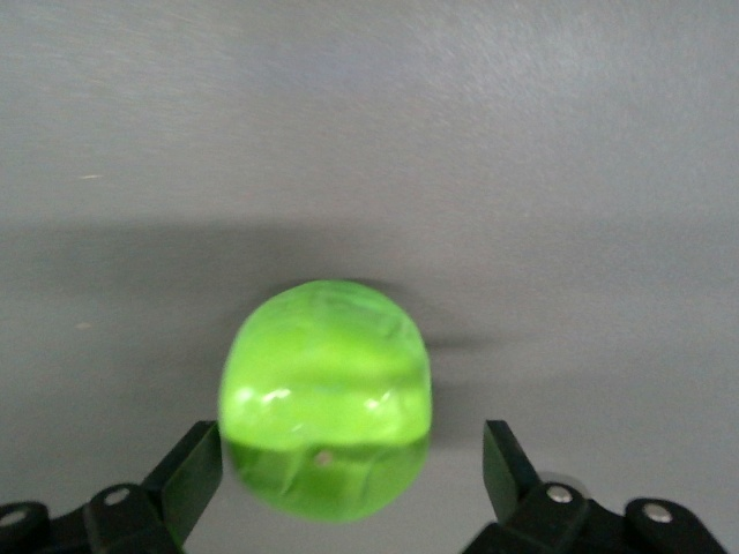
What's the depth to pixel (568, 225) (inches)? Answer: I'd say 6.8 in.
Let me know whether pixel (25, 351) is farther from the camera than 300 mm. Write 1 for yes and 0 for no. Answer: 0
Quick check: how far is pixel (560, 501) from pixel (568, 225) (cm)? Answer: About 10.6 cm.
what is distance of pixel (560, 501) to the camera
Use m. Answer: It's about 0.101 m away.
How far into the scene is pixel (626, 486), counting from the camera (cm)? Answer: It's about 20.6 cm away.
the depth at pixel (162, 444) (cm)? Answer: Close to 19.0 cm.
